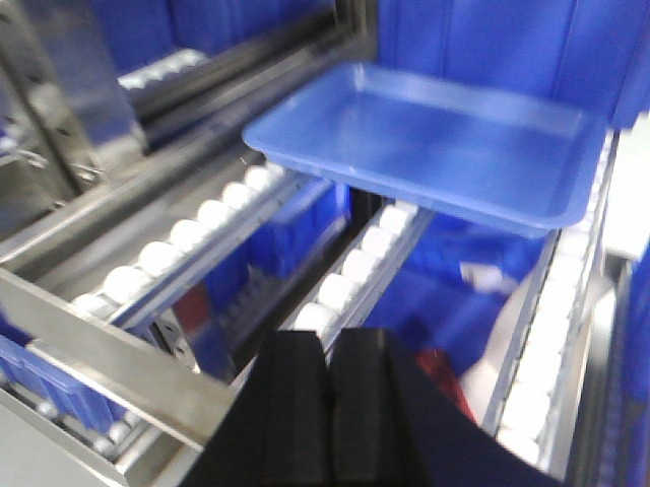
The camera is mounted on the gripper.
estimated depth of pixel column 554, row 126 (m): 0.53
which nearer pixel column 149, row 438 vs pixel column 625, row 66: pixel column 625, row 66
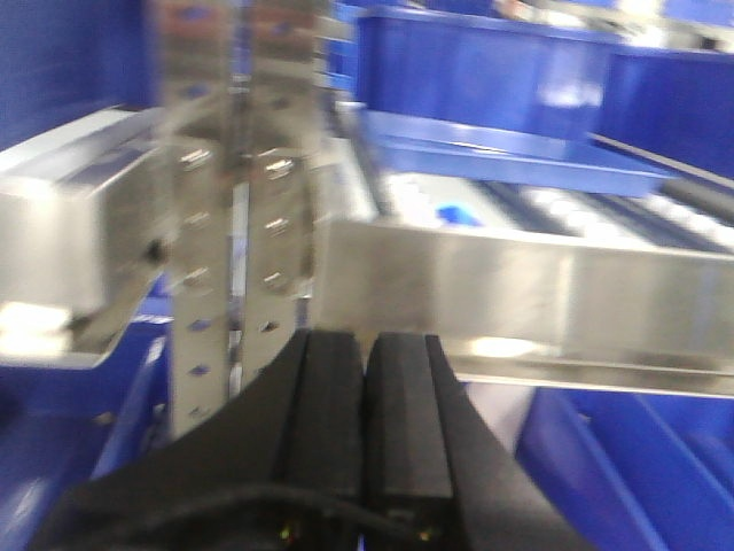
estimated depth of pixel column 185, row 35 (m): 0.36
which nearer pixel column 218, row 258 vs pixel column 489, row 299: pixel column 489, row 299
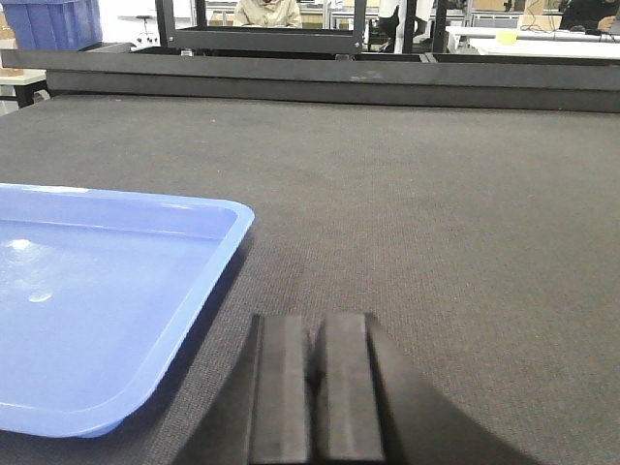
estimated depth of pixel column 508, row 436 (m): 0.26
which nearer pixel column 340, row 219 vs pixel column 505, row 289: pixel column 505, row 289
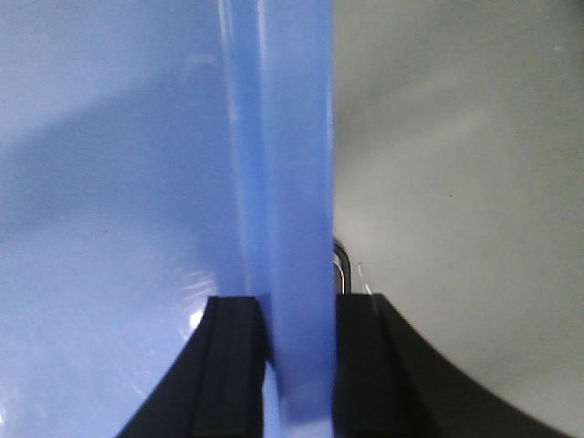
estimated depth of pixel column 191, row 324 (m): 0.16
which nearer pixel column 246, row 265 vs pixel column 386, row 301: pixel column 386, row 301
